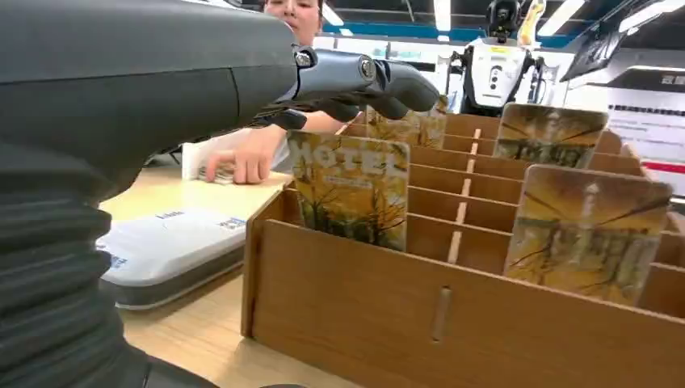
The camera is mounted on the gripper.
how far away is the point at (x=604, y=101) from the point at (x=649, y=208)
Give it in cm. 292.8 cm
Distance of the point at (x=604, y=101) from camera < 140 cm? no
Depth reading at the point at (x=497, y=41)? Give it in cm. 135.3 cm
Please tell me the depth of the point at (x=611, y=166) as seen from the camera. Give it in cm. 19.7 cm
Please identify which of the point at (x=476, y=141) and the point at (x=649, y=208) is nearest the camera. the point at (x=649, y=208)
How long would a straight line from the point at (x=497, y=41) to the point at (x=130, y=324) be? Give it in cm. 152.8 cm
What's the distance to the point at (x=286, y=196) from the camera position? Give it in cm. 18.2 cm
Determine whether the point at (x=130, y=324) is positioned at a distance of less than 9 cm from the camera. no
